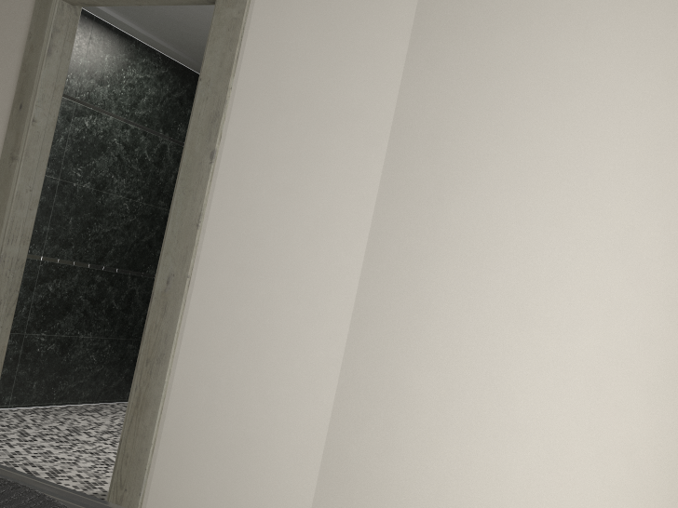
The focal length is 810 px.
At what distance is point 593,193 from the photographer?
2658mm

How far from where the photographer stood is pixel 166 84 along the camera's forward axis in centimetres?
676

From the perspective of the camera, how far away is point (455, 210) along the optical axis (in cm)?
296

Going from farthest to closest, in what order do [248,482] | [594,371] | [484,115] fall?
[248,482]
[484,115]
[594,371]

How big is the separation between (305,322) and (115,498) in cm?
115

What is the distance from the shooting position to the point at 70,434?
17.9ft

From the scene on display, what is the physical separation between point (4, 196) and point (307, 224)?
1879 mm

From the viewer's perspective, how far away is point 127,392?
6.94 m

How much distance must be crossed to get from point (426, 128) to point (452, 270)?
564 mm

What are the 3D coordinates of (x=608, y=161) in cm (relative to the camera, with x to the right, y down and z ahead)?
(90, -31, 265)

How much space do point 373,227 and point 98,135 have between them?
366 cm

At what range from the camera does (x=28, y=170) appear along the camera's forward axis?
4363mm

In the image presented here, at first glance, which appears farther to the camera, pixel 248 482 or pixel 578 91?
pixel 248 482

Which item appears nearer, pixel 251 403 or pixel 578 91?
pixel 578 91

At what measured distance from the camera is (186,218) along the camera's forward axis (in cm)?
357

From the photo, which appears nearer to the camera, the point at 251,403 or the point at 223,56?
the point at 251,403

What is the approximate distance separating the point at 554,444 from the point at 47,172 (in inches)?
173

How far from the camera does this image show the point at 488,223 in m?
2.87

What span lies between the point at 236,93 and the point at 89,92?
291cm

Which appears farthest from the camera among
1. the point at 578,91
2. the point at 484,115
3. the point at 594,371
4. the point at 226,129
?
the point at 226,129

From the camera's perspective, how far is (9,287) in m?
4.36

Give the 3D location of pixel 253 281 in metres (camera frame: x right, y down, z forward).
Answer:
(-0.34, 0.11, 3.38)

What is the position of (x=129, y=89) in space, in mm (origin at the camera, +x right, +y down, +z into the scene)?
(-1546, -1228, 6422)
